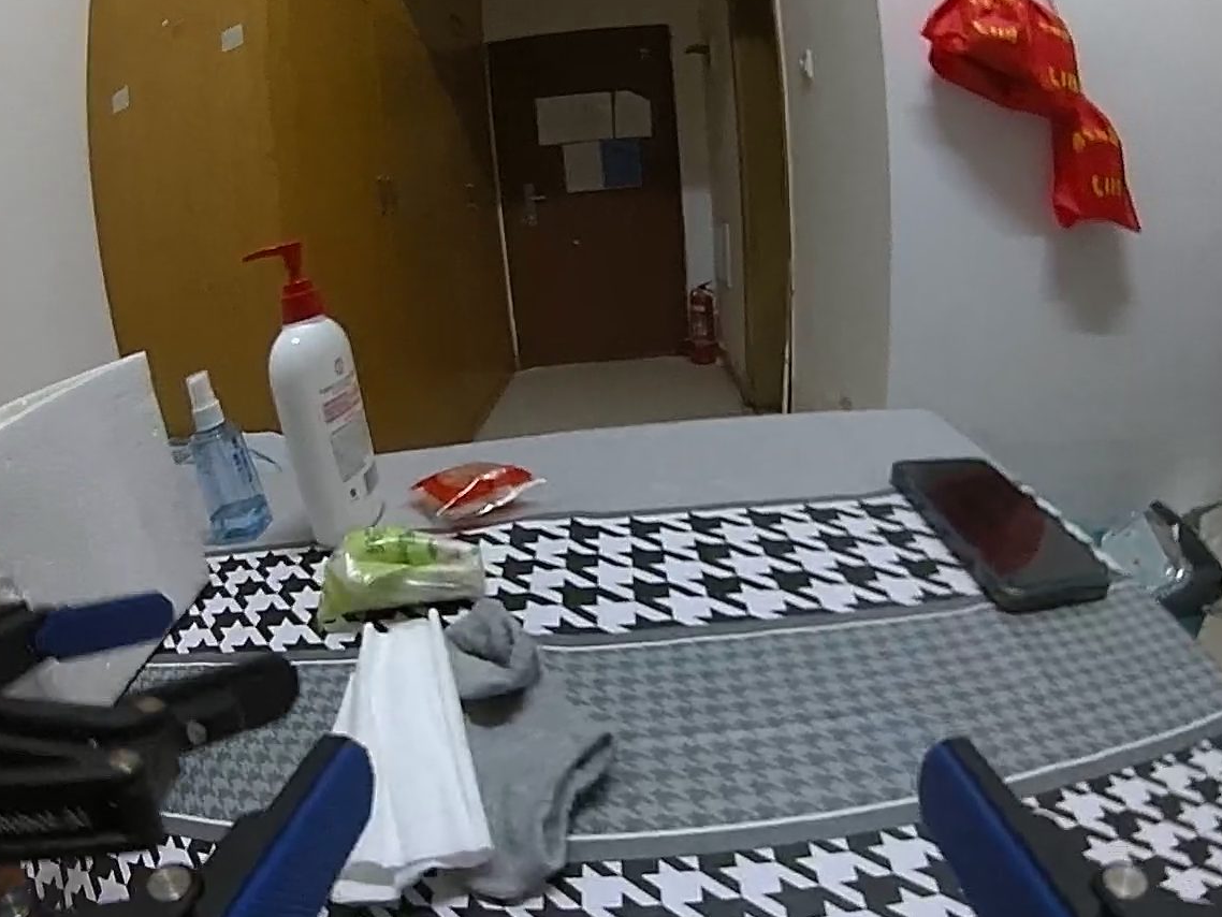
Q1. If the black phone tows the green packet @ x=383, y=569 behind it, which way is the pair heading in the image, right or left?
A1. Right.

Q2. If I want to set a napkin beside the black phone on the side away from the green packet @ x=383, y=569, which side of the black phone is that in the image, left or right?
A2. Right.

